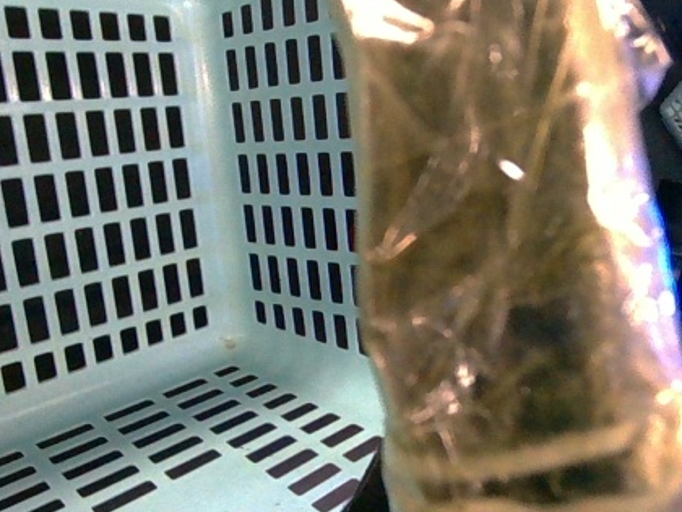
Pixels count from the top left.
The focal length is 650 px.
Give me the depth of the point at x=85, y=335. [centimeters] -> 33.1 cm
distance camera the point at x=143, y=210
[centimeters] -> 34.0 cm
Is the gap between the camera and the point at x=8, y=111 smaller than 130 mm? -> nope
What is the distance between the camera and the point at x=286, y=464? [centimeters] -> 28.6 cm
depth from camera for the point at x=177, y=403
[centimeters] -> 33.6 cm
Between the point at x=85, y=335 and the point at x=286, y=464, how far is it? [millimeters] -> 122 mm
